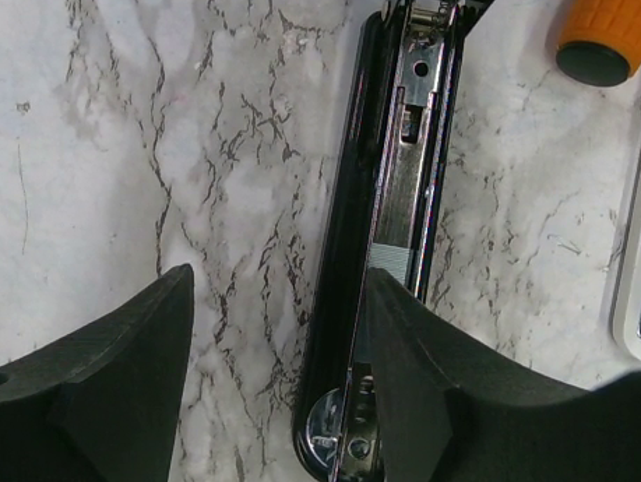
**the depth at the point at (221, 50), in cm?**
Roughly 17.4 centimeters.

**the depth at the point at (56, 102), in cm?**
Roughly 17.3 centimeters.

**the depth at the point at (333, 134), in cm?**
Roughly 17.9 centimeters.

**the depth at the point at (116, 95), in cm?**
Roughly 17.4 centimeters.

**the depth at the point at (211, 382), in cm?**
Roughly 18.3 centimeters.

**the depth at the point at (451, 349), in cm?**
Roughly 9.1 centimeters.

